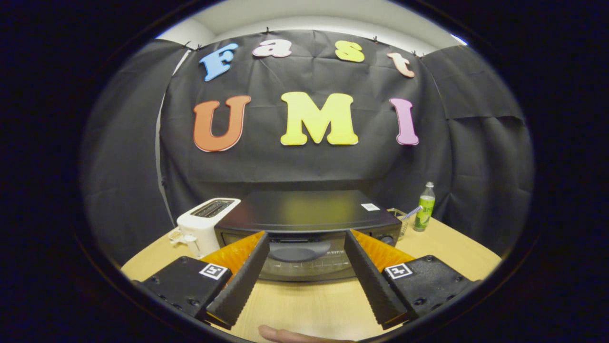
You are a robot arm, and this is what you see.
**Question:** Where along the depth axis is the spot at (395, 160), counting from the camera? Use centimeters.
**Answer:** 67.9 cm.

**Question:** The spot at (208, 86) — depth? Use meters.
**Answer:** 0.595 m.

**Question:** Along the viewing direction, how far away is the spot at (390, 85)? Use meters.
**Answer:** 0.684 m.

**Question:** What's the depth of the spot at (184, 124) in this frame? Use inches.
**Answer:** 22.6 in.

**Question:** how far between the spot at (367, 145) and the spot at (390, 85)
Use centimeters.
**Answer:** 51.5 cm.

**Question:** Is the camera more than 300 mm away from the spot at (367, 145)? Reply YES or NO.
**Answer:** YES.

